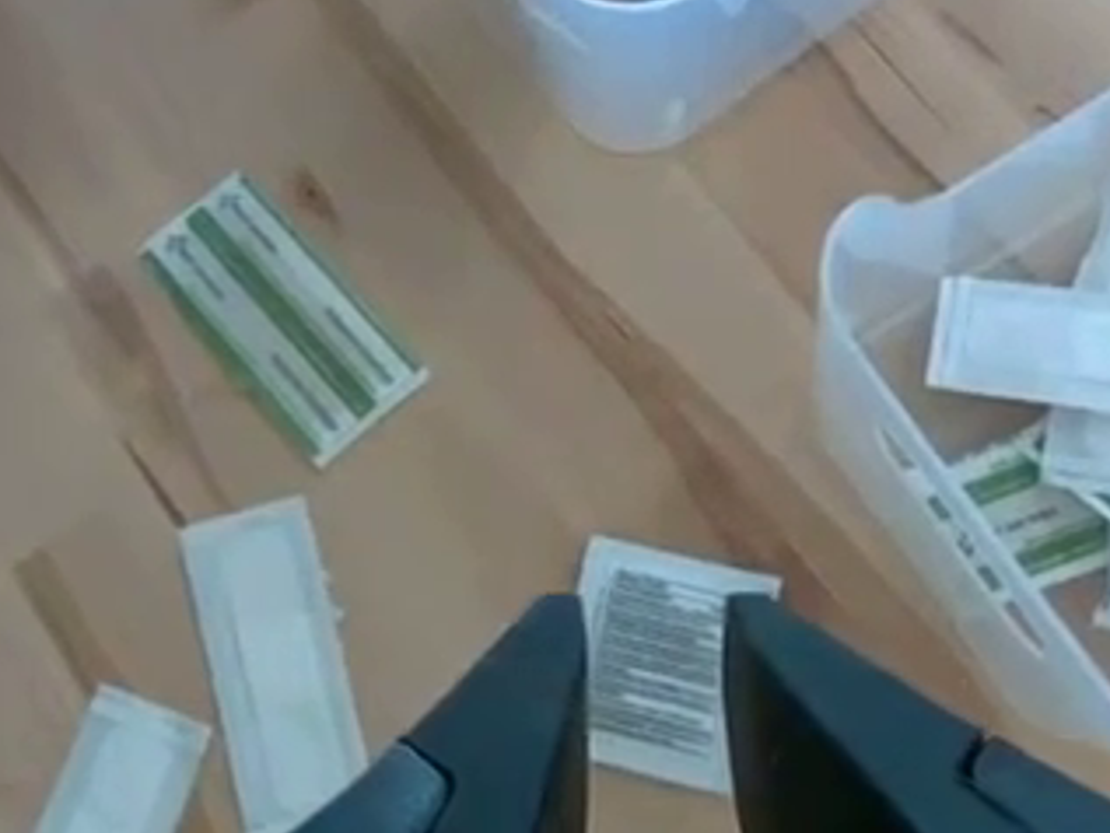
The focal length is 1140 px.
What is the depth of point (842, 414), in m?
0.272
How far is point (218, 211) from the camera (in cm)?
33.3
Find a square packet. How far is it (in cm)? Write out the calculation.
Location: (670, 680)
Edge pixels: (632, 771), (685, 557)
Apparent size = √((685 - 632)² + (771 - 557)²) = 220 px
Physical size ≈ 5.6 cm
Distance from the camera = focal length · physical size / apparent size = 1140 · 5.6 / 220 = 29.0 cm
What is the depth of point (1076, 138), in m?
0.288
